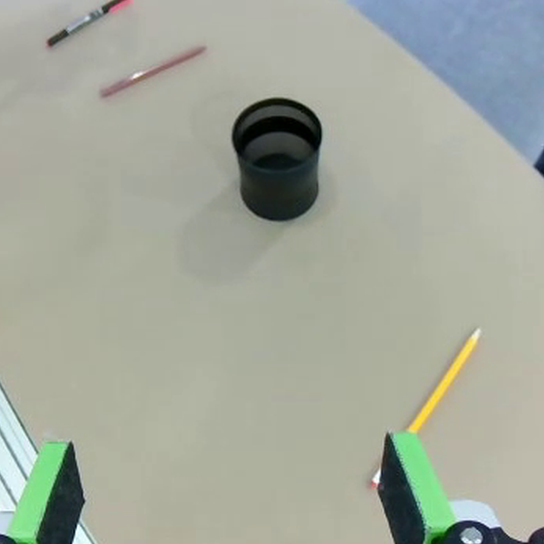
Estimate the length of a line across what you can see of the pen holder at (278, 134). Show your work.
Real size ≈ 12.1 cm
Opposite edges: (277, 99), (277, 220)
Size in the image = 220 - 99 = 121 px
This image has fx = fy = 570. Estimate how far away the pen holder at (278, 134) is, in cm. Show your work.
Distance from the camera = focal length · real size / size in the image = 570 · 12.1 / 121 = 57.0 cm
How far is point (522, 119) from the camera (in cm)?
166.7
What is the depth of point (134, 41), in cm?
69.0
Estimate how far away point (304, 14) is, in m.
0.675
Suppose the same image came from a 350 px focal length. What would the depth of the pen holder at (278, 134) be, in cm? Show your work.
Distance from the camera = focal length · real size / size in the image = 350 · 12.1 / 121 = 35.0 cm
